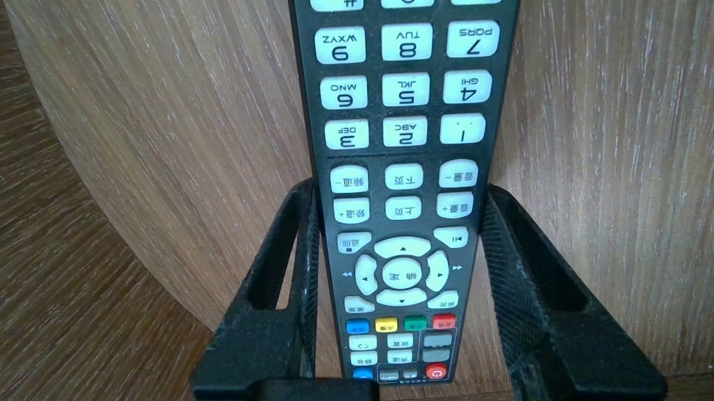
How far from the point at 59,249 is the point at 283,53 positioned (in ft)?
0.365

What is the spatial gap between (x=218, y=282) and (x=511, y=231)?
13.7cm

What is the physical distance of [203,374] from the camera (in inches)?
2.45

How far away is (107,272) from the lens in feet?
0.526

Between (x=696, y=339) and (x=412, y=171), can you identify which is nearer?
(x=412, y=171)

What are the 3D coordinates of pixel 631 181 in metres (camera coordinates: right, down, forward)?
(0.099, -0.007, 0.134)

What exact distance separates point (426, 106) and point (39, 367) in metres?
0.154

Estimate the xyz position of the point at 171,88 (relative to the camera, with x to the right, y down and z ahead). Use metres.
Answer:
(-0.063, -0.038, 0.131)

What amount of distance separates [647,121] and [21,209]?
21.4cm

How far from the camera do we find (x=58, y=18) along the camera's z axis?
0.122m

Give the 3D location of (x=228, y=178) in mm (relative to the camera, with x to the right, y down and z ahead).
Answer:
(-49, -8, 148)

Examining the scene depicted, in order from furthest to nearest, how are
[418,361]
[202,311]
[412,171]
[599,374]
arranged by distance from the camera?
[202,311] → [418,361] → [412,171] → [599,374]

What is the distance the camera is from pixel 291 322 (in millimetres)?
70

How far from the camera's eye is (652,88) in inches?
4.61

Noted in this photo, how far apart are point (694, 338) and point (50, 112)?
286mm

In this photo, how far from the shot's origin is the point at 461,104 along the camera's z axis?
9.0cm

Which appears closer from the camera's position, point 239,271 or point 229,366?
point 229,366

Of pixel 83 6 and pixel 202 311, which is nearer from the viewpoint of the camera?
pixel 83 6

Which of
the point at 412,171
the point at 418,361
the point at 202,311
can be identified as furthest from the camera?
the point at 202,311

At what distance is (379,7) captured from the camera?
3.20 inches

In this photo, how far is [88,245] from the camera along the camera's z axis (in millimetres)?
155

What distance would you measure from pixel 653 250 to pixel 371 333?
11.8 centimetres

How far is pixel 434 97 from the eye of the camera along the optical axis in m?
0.089
